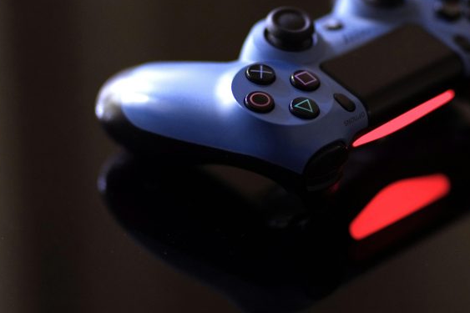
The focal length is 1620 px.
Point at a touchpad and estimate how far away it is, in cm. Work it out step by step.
Position in the image: (396, 70)
Endpoints: (336, 81), (460, 60)
Size in pixels = √((460 − 336)² + (81 − 60)²) = 126 px
Actual size ≈ 4.2 cm
Depth = focal length × actual size ÷ size in pixels = 1620 × 4.2 ÷ 126 = 54.0 cm
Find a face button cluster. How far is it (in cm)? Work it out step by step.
Position in the image: (297, 83)
Endpoints: (245, 75), (356, 105)
Size in pixels = √((356 − 245)² + (105 − 75)²) = 115 px
Actual size ≈ 3.7 cm
Depth = focal length × actual size ÷ size in pixels = 1620 × 3.7 ÷ 115 = 52.1 cm
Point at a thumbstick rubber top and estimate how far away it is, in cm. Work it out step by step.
Position in the image: (290, 28)
Endpoints: (265, 19), (311, 37)
Size in pixels = √((311 − 265)² + (37 − 19)²) = 49 px
Actual size ≈ 1.7 cm
Depth = focal length × actual size ÷ size in pixels = 1620 × 1.7 ÷ 49 = 56.2 cm
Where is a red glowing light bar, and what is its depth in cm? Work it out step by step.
Position in the image: (405, 118)
Endpoints: (351, 146), (453, 93)
Size in pixels = √((453 − 351)² + (146 − 93)²) = 115 px
Actual size ≈ 3.9 cm
Depth = focal length × actual size ÷ size in pixels = 1620 × 3.9 ÷ 115 = 54.9 cm
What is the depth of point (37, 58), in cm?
60.7
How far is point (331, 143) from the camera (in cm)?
51.2
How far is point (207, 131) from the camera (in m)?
0.515
